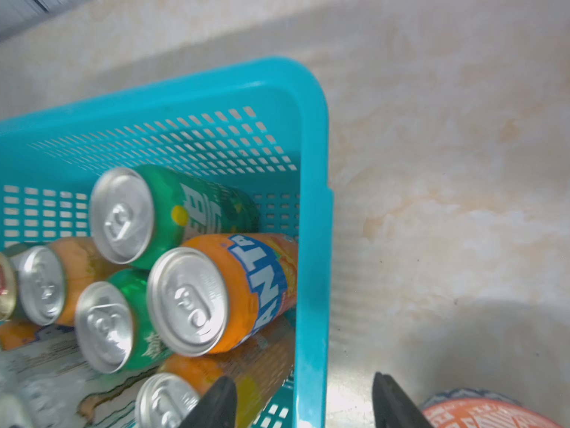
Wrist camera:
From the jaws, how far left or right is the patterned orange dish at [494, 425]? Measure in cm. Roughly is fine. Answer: 10 cm to the right
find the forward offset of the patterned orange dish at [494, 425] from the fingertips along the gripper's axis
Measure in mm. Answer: 17 mm
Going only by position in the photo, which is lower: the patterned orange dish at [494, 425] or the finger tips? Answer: the patterned orange dish at [494, 425]
